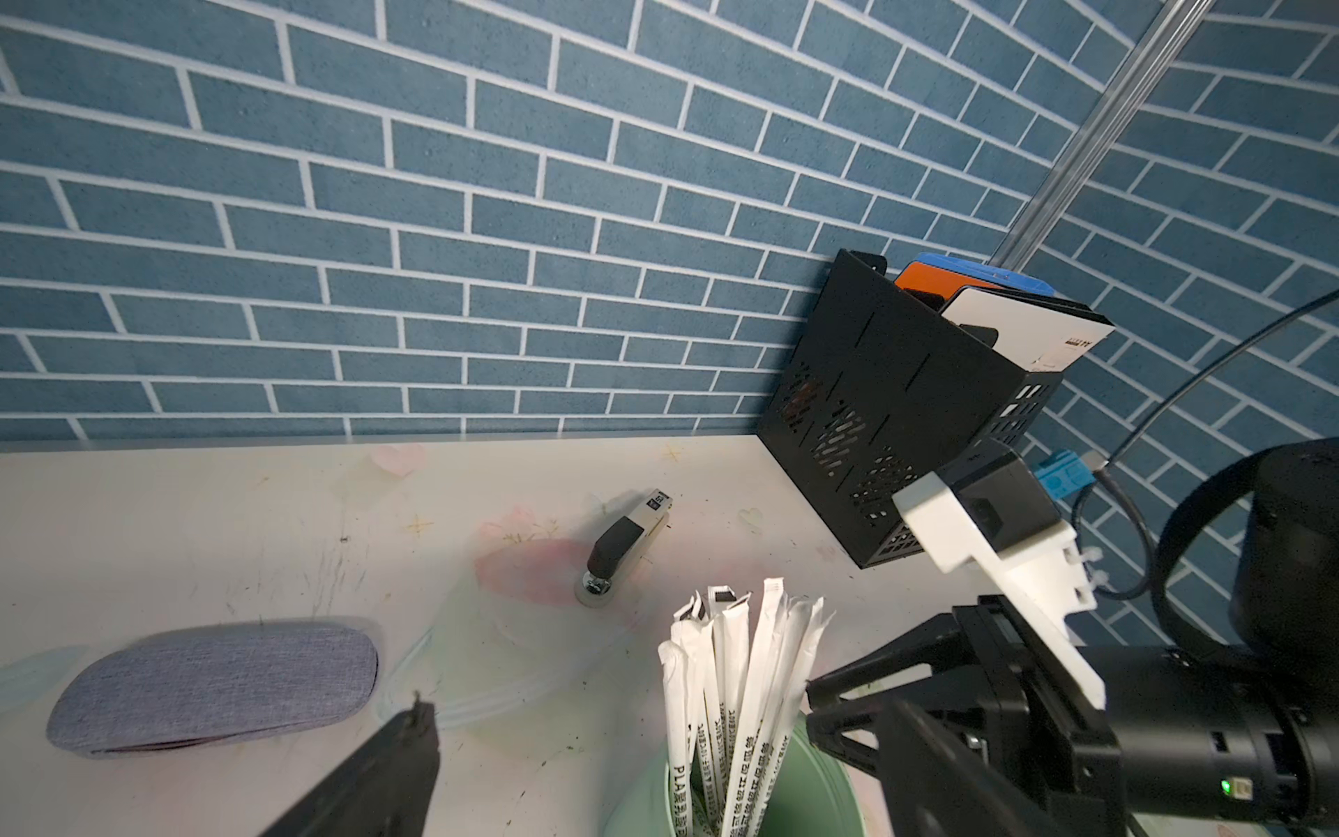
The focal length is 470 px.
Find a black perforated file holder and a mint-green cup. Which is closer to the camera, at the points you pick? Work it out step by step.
Black perforated file holder: pixel (895, 388), depth ≈ 51.4 cm
Mint-green cup: pixel (830, 806), depth ≈ 23.2 cm
Compare the depths: 23.2 < 51.4
Closer to the camera: mint-green cup
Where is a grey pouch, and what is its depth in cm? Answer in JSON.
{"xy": [225, 684], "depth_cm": 29.8}
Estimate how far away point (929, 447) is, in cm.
48.7
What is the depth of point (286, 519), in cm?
42.1
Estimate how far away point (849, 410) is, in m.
0.569
